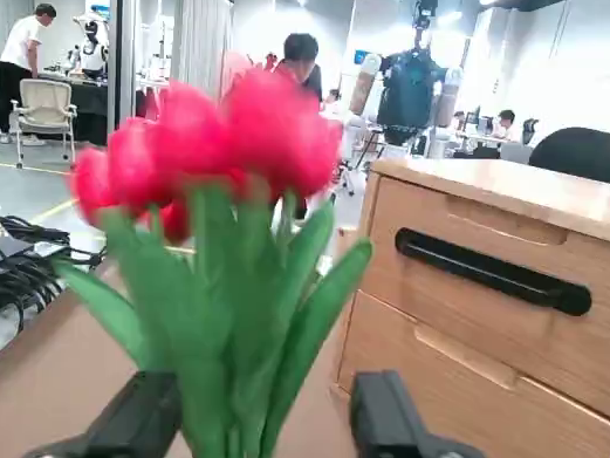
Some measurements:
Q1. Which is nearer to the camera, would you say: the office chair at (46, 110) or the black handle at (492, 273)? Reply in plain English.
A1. The black handle is closest.

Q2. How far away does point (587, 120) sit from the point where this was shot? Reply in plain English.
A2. About 5651mm.

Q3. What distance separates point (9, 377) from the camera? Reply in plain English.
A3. Estimated at 555mm.

